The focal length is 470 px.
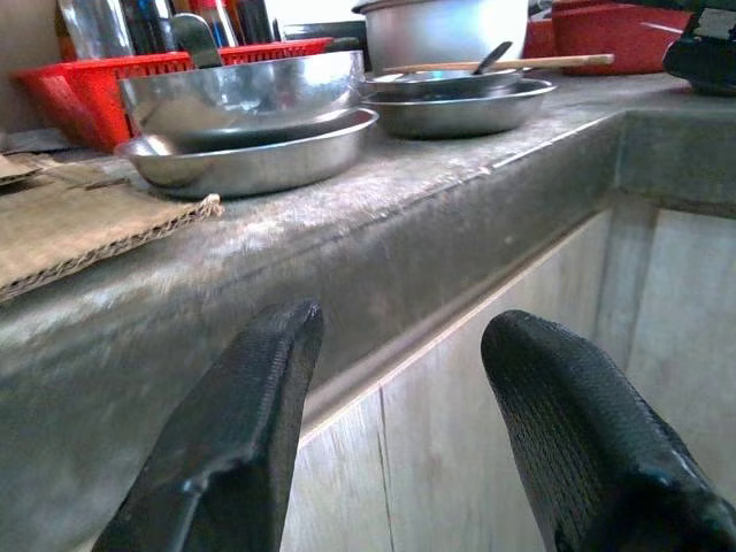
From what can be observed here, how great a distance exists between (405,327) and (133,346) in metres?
0.146

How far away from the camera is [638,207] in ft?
1.428

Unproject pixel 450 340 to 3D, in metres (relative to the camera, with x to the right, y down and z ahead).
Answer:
(0.050, 0.044, 0.299)

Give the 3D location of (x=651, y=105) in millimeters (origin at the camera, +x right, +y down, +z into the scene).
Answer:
(243, -145, 406)

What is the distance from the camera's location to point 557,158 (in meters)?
0.337

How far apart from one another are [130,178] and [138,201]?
0.067 m

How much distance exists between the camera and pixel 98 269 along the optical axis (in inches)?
7.01

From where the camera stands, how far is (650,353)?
0.500 metres

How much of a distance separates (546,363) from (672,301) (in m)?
0.471

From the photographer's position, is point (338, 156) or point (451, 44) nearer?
point (338, 156)

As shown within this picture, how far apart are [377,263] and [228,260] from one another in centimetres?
7.5

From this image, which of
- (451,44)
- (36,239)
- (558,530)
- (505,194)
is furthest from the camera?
(451,44)

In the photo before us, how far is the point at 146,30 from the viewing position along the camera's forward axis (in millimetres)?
466

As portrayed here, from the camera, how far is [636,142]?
1.326 ft

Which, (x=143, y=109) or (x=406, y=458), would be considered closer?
(x=143, y=109)

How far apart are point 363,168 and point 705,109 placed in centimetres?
28.5

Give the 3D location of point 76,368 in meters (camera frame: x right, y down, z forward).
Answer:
(-0.093, 0.030, 0.147)

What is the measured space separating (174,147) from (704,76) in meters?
0.442

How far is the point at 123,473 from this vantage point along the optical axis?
0.549ft

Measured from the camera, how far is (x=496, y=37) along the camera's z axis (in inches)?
21.39

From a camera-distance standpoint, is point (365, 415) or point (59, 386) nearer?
point (59, 386)

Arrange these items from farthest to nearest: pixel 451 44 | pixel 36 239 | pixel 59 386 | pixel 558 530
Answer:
pixel 451 44 > pixel 36 239 > pixel 59 386 > pixel 558 530

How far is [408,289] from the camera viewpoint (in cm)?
25.5
